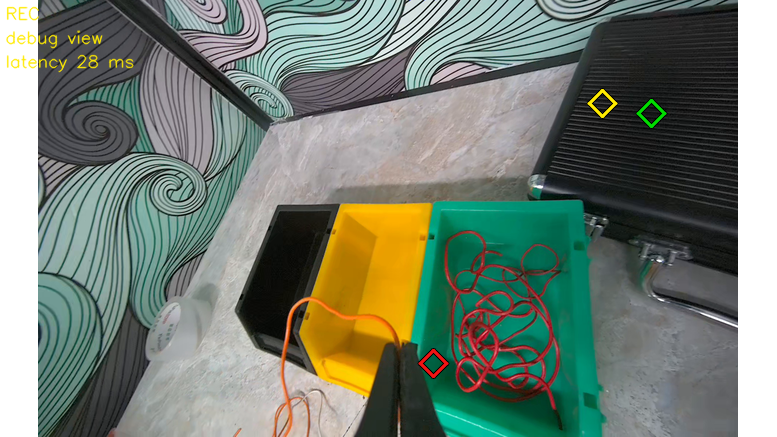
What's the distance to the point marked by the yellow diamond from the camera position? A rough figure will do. 221 millimetres
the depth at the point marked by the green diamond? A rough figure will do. 201 millimetres
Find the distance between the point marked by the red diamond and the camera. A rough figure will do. 215 millimetres
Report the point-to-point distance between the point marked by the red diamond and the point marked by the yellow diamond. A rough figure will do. 265 millimetres
